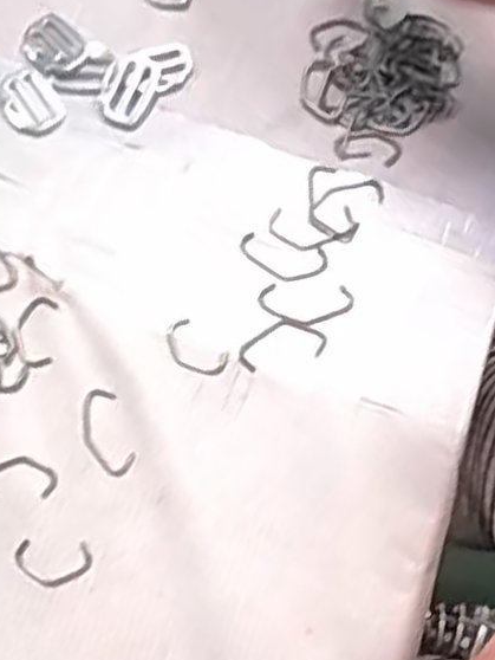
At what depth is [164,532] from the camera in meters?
0.382

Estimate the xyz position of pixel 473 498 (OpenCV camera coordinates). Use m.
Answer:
(0.163, 0.122, 0.631)

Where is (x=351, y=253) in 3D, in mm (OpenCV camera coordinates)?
(48, -35, 416)

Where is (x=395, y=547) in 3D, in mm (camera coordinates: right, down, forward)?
(64, 94, 379)

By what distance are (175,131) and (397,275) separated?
12.6cm

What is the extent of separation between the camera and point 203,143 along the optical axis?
0.437 m

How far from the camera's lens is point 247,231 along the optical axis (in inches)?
16.68

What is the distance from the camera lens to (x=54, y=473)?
0.396 m

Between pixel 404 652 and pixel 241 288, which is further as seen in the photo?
pixel 241 288

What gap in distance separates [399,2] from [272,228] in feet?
0.431

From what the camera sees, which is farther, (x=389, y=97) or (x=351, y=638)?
(x=389, y=97)

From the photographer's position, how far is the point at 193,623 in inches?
14.57

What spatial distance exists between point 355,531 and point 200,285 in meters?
0.132

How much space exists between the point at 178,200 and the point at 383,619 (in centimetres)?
21.2

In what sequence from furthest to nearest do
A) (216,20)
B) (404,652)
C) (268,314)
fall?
(216,20) → (268,314) → (404,652)

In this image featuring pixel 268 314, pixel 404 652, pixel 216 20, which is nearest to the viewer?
pixel 404 652

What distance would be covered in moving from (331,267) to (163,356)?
0.285ft

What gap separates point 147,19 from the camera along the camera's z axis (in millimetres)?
457

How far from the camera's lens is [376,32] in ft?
1.463

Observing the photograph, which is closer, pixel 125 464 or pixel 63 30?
pixel 125 464

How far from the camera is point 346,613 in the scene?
370mm

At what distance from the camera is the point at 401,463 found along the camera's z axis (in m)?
0.390

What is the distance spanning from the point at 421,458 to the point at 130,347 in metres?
0.140
